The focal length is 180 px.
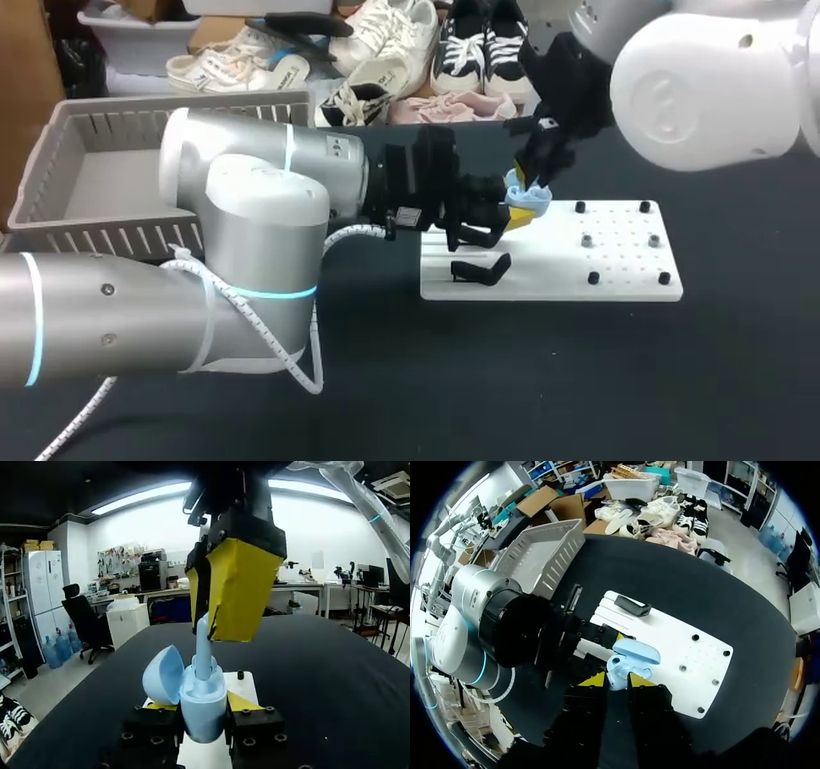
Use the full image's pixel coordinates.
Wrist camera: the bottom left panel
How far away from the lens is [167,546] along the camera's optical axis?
9.769 feet

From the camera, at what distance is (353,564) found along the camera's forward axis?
2115 mm

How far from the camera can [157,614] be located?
286.2cm

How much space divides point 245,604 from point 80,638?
2.692 m

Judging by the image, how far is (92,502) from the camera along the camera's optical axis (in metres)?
2.476

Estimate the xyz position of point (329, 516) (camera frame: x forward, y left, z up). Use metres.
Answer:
(2.442, -2.384, 1.959)

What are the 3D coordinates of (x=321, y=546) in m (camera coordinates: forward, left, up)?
(2.582, -2.113, 1.277)

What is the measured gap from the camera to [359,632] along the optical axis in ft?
6.511

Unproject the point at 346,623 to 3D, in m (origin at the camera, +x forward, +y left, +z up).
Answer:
(2.545, -2.635, -0.106)

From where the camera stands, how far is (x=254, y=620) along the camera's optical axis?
0.231ft

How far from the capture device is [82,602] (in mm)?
1802

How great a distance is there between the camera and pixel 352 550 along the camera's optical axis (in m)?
2.482

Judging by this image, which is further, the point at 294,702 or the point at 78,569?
the point at 78,569

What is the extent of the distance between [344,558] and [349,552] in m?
0.205

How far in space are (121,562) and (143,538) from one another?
63.9cm

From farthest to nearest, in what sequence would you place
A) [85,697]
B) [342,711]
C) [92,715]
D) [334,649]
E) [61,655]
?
[61,655]
[334,649]
[85,697]
[92,715]
[342,711]

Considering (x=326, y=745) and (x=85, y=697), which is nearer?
(x=326, y=745)

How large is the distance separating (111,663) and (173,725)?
0.374 metres

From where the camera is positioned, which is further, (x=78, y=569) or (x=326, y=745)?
(x=78, y=569)

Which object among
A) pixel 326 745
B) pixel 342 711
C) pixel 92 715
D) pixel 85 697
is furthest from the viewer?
pixel 85 697

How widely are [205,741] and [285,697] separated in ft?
0.587

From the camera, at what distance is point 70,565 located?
8.758ft

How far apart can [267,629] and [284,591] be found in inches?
107.30
